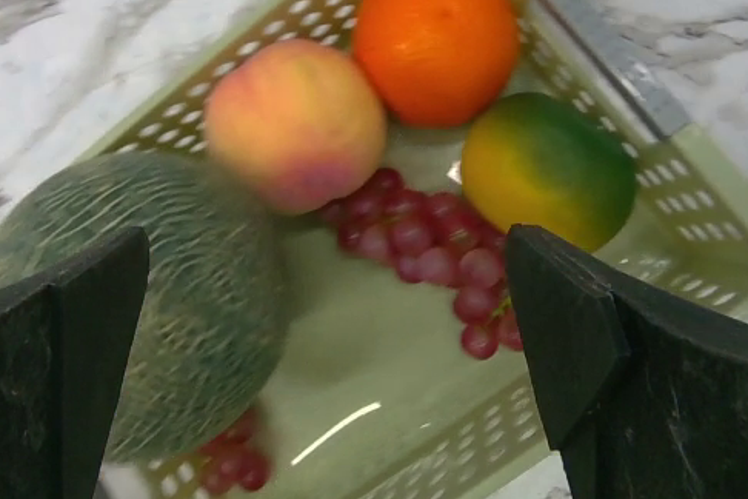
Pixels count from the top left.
Looking at the yellow-peach fruit, how wide is it? Report lengths in mm.
Answer:
70
please estimate depth for the yellow-peach fruit
Report lengths in mm.
Answer:
249
